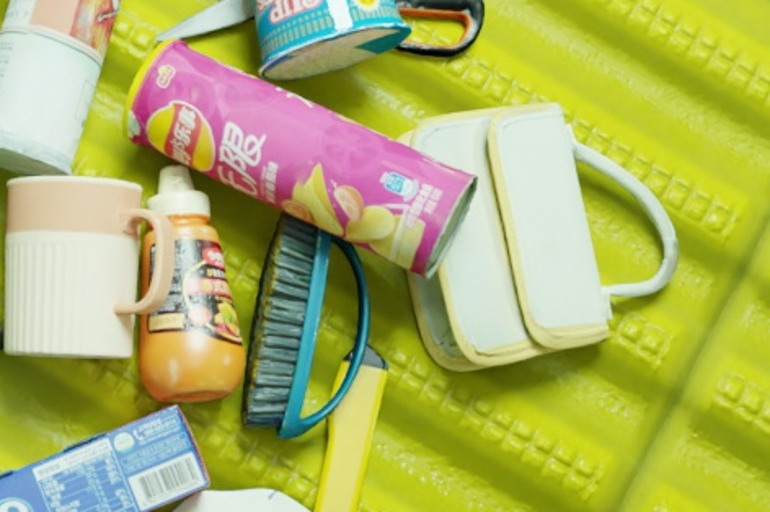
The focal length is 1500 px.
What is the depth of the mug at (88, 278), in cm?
90.8
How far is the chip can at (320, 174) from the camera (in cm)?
91.2
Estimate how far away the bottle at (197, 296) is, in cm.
93.6
